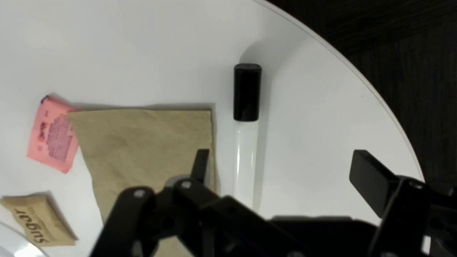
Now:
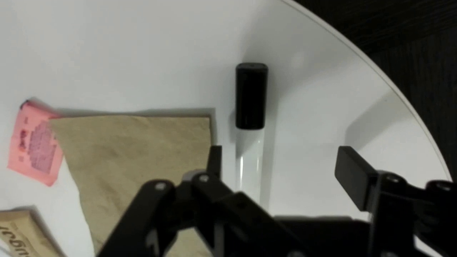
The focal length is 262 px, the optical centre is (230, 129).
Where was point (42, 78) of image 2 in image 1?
[62, 76]
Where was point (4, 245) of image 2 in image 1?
[20, 228]
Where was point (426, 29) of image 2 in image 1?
[413, 28]
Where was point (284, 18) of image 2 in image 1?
[275, 26]
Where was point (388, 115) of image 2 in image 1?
[364, 109]
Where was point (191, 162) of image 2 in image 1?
[194, 150]
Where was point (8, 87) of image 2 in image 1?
[30, 84]
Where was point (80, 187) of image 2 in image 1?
[93, 173]
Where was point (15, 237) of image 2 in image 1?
[31, 221]
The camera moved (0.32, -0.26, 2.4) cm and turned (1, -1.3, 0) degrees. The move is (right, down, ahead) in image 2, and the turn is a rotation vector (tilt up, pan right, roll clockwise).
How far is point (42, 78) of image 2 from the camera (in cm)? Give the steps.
Same point in image 1: (62, 76)
Lens distortion: small
Corrected for the turn = (62, 76) rotated by (-1, 1.3, 0) degrees = (71, 81)
Disparity in x = 71 - 42 = 29 px
Pixels from centre = 71 - 230 = -159 px
Depth = (focal length × move right - pixels from centre × move ahead) / disparity = (262 × 0.32 - (-159) × 2.4) / 29 = (83.84 - (-381.6)) / 29 = 465.44 / 29 = 16.0 cm
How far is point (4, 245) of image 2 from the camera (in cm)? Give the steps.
Same point in image 1: (20, 228)
Lens distortion: small
Corrected for the turn = (20, 228) rotated by (-1, 1.3, 0) degrees = (28, 231)
Disparity in x = 28 - 4 = 24 px
Pixels from centre = 28 - 230 = -202 px
Depth = (focal length × move right - pixels from centre × move ahead) / disparity = (262 × 0.32 - (-202) × 2.4) / 24 = (83.84 - (-484.8)) / 24 = 568.64 / 24 = 23.7 cm
